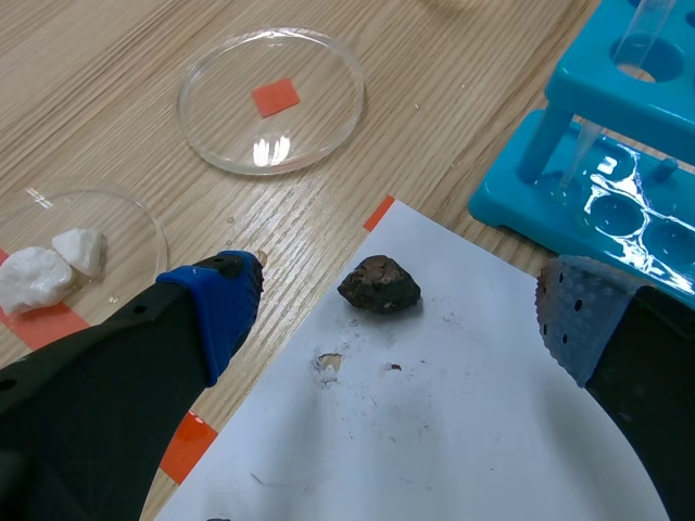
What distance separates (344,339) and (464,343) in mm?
44

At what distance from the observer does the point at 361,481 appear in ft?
0.456

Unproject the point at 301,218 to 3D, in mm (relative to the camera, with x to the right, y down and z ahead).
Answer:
(-21, -21, 183)

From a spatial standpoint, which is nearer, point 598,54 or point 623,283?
point 623,283

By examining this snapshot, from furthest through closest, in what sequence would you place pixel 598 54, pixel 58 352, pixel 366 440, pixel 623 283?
pixel 366 440, pixel 598 54, pixel 623 283, pixel 58 352

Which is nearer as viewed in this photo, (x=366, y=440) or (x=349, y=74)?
(x=366, y=440)

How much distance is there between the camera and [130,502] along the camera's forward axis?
3.05 inches

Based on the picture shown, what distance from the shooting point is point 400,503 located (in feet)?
0.446

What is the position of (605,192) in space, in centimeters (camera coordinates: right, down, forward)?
(9.8, -2.9, 16.4)

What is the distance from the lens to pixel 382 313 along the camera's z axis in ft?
0.520

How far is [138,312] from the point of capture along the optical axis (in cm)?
8.3

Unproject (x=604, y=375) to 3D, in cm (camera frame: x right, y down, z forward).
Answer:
(5.6, 2.4, 9.4)

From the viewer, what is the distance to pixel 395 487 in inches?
5.43

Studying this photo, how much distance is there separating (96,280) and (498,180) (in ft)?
0.552

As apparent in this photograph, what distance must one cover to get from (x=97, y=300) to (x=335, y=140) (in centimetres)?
12.3

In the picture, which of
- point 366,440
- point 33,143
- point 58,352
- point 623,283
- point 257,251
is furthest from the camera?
point 33,143

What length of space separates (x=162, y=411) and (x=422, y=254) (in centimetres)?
11.5

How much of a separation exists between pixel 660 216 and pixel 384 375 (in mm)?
119

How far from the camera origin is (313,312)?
16.4 centimetres

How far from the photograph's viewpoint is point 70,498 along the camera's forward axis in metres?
0.062

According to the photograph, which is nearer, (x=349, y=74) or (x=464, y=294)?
(x=464, y=294)

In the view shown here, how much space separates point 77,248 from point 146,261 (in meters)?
0.026

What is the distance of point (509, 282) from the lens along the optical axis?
0.165m
